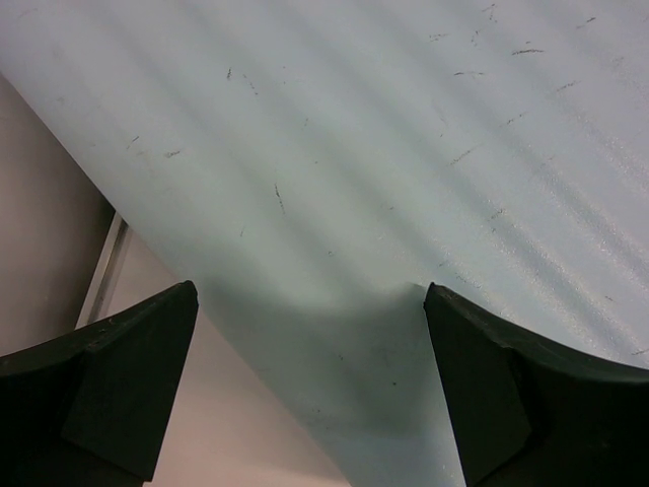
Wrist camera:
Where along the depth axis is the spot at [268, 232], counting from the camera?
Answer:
The distance from the camera to the spot at [268, 232] is 15.8 centimetres.
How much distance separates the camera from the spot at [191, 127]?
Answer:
The camera sees the spot at [191, 127] at a depth of 16.6 centimetres.
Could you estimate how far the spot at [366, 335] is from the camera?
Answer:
The z-distance from the camera to the spot at [366, 335] is 15.2 centimetres.
